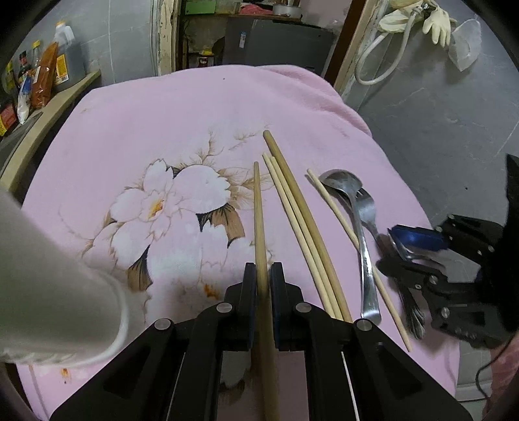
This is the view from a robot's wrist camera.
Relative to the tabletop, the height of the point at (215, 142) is 0.000 m.
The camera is 0.123 m above the tabletop.
